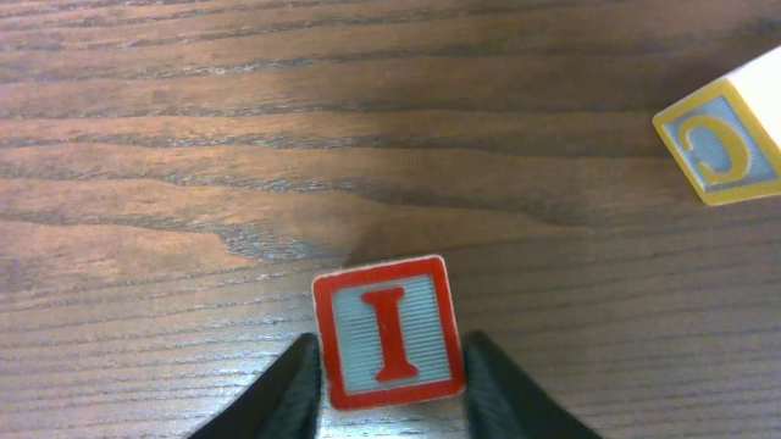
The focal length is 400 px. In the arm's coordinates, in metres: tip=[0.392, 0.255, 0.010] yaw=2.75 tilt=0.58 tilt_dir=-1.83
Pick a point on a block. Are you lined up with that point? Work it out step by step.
Block: pixel (383, 304)
Going straight down, the gripper lands at: (385, 363)
Offset right in the image ≈ 0.001 m
Offset up in the image ≈ 0.014 m
Image right, in the arm's axes = (cos(yaw), sin(yaw)) = (cos(2.75), sin(2.75)) = (-0.924, 0.382)
Image up, in the arm's axes = (-sin(yaw), cos(yaw)) = (-0.382, -0.924)
Move = offset right × image right + offset up × image up = 0.001 × (-0.924, 0.382) + 0.014 × (-0.382, -0.924) = (-0.006, -0.013) m
Target = tip + move = (0.392, 0.255) + (-0.006, -0.013) = (0.386, 0.242) m
Length of the move = √((-0.006)² + (-0.013)²) = 0.014 m
Lined up (within 0.02 m)? 0.014 < 0.02, so yes
